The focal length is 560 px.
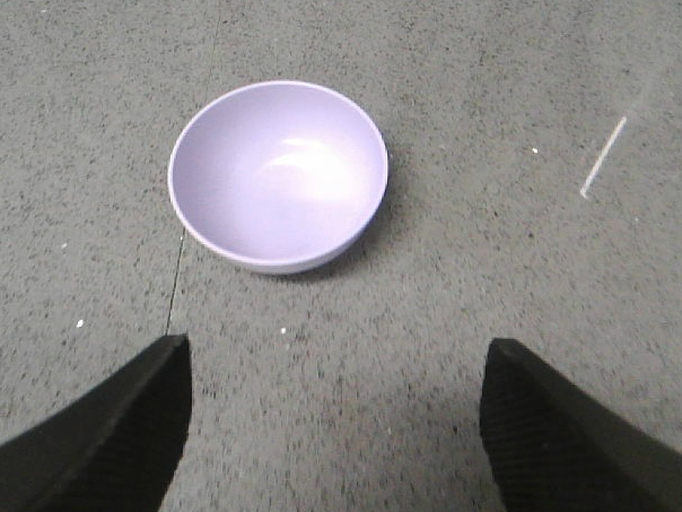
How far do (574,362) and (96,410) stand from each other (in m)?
0.311

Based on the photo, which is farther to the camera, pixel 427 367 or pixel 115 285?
pixel 115 285

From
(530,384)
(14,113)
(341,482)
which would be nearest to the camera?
(530,384)

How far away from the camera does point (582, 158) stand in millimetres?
406

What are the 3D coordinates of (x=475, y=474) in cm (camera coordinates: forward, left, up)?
(31.3, -7.4, -11.9)

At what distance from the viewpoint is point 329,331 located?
349 mm

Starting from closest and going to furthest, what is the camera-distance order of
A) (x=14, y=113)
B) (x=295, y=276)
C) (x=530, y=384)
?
1. (x=530, y=384)
2. (x=295, y=276)
3. (x=14, y=113)

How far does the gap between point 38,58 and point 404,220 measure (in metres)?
0.332

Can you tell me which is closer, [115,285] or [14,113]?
[115,285]

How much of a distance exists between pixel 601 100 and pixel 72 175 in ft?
1.309

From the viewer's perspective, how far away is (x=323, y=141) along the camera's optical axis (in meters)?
0.382

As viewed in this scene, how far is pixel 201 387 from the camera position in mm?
336

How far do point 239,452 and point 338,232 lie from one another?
0.144 m

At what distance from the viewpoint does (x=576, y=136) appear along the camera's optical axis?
0.415 metres

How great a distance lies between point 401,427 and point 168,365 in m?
0.243

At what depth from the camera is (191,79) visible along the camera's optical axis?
445 millimetres

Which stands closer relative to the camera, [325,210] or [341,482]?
[341,482]

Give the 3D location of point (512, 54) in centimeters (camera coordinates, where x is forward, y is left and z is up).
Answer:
(45.3, -13.9, 16.4)

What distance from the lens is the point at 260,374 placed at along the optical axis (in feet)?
1.111

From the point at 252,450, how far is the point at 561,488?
258 mm

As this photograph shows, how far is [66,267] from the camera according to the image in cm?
37.3

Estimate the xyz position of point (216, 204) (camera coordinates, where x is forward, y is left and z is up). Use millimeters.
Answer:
(363, 81, 34)

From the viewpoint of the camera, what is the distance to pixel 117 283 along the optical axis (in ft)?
1.203
